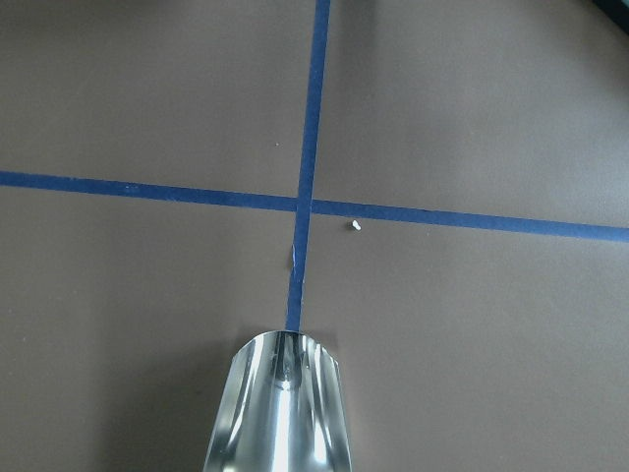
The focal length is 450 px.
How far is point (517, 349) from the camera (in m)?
0.33
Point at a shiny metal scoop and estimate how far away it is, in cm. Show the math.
Position in the image: (280, 420)
Endpoints: (221, 401), (342, 401)
Size in pixels = 342 - 221 = 121 px
True size ~ 8.1 cm
Depth = focal length * true size / size in pixels = 450 * 8.1 / 121 = 30.1 cm
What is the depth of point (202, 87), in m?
0.32
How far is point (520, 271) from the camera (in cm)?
32.7
